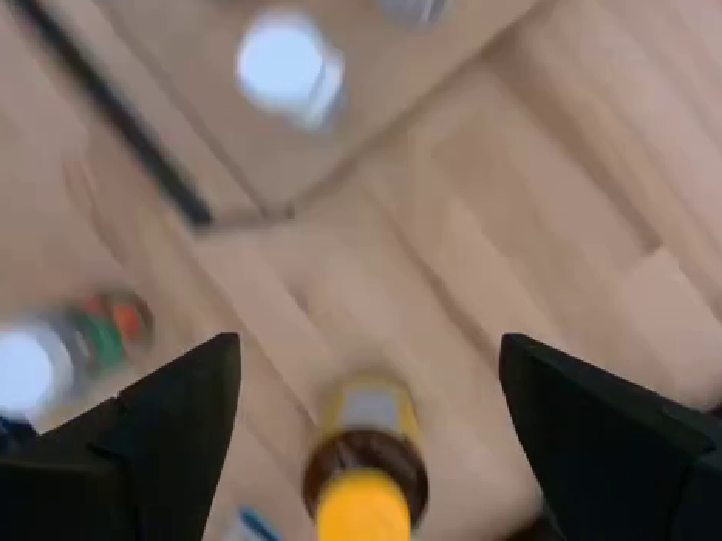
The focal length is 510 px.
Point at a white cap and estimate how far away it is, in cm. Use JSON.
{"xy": [20, 371], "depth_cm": 27.7}
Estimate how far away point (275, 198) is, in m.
0.32
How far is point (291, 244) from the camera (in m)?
0.37
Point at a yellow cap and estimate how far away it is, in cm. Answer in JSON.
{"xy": [361, 515], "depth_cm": 24.3}
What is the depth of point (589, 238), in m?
0.35
